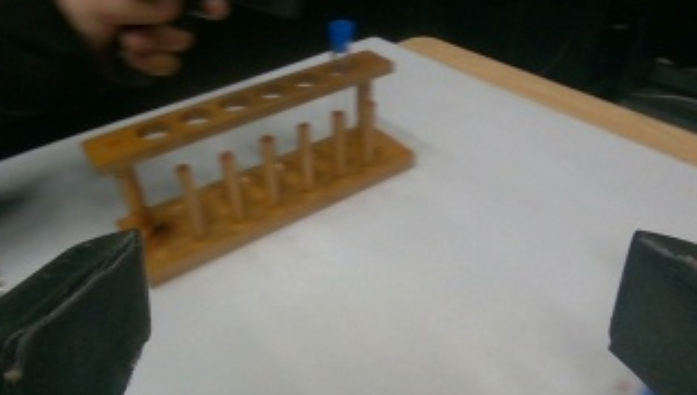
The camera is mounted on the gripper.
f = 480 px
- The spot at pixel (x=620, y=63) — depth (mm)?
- Estimated at 1589 millimeters.
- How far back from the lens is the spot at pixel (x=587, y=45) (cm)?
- Looks like 150.2 centimeters.
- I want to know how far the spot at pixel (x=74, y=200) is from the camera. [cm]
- 39.6 centimeters from the camera.
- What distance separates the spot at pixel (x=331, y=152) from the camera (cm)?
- 38.0 centimeters.
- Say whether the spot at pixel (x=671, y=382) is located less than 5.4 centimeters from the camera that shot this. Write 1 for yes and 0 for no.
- 0
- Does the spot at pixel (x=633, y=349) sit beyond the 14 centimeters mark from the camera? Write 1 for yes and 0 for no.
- 0
